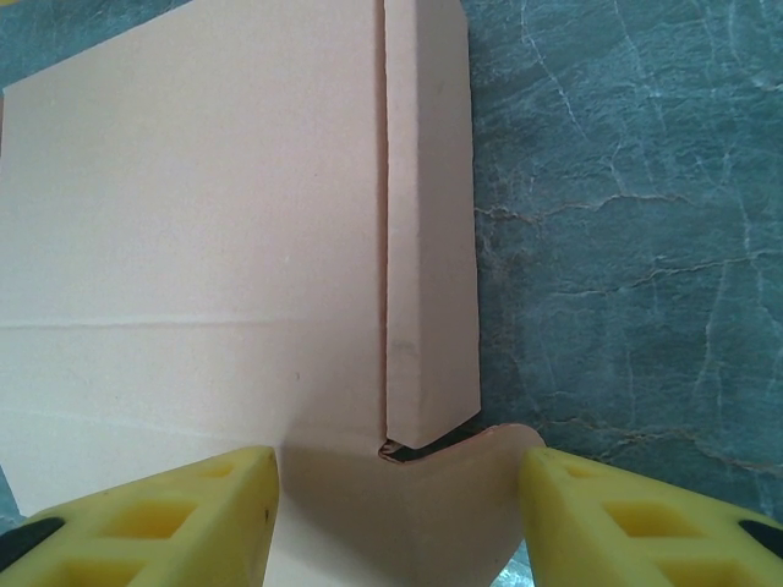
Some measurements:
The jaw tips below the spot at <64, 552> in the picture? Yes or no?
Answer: No.
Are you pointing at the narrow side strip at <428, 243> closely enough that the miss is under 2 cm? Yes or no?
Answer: No
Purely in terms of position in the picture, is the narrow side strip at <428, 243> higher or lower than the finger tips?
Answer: The narrow side strip at <428, 243> is higher in the picture.
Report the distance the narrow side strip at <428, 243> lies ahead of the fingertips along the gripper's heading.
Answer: To be level with the narrow side strip at <428, 243>, the gripper must still advance 18 mm.
